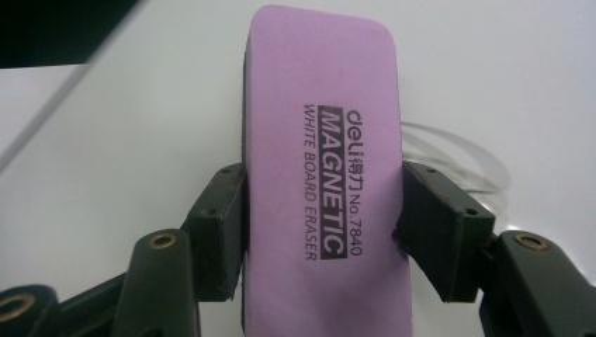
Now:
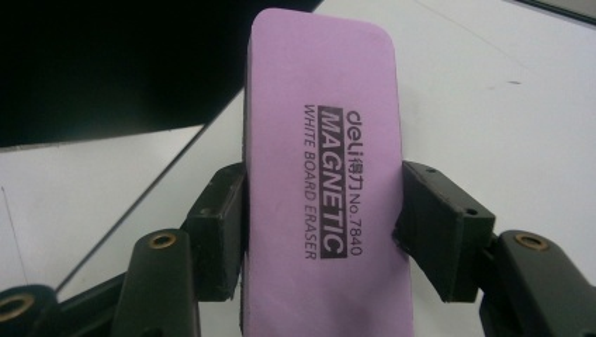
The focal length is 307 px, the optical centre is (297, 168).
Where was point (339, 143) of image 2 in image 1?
moved
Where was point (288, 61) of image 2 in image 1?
moved
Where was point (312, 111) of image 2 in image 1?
moved
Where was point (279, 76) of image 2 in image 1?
moved
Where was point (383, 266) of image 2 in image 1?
moved
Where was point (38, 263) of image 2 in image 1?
out of view
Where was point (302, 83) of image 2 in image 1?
moved
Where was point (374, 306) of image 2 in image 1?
moved
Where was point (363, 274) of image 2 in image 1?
moved
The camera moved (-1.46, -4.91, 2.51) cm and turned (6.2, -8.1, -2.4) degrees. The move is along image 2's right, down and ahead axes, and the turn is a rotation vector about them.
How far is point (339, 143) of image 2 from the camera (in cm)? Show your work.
In image 1: it moved, so can't triangulate
Estimated depth ≈ 8.8 cm
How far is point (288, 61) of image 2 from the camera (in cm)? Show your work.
In image 1: it moved, so can't triangulate
Estimated depth ≈ 9.1 cm
